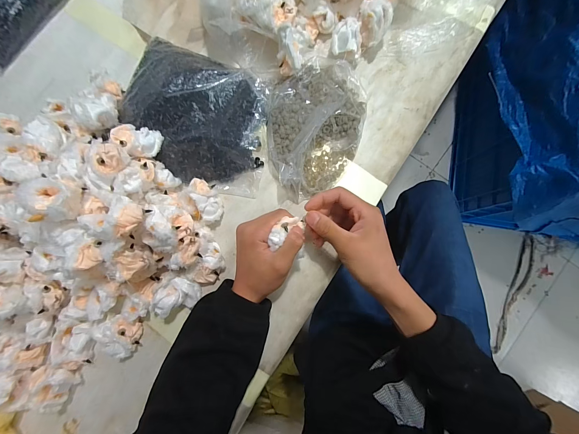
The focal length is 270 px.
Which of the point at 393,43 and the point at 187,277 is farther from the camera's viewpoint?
the point at 393,43

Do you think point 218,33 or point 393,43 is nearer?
point 218,33

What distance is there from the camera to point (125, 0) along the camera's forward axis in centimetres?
45.2

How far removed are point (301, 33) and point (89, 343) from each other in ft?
1.697

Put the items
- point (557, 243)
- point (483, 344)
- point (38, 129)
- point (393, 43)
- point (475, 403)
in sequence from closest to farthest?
point (475, 403) < point (38, 129) < point (393, 43) < point (483, 344) < point (557, 243)

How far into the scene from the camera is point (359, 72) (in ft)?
1.346

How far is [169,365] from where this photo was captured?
339 mm

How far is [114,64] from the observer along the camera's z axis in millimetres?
434

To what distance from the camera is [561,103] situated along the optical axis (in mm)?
616

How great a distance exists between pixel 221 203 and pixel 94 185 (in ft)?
0.490

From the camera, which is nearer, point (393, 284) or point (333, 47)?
point (393, 284)

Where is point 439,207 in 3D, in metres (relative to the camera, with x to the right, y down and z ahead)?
(0.297, -0.019, 0.537)

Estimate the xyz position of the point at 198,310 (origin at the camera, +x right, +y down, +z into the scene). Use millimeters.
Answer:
(-115, 120, 345)

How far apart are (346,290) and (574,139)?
60.0cm

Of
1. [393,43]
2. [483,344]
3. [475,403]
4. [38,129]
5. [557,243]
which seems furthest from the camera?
[557,243]

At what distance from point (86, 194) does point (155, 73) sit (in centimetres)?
19.3

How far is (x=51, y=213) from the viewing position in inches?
11.14

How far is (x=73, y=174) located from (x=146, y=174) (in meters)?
0.078

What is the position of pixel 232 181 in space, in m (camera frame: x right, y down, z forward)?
(-0.084, -0.052, 0.399)

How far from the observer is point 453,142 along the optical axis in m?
1.082

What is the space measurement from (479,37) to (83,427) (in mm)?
789

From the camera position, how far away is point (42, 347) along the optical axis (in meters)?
0.364

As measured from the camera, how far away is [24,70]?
0.436m
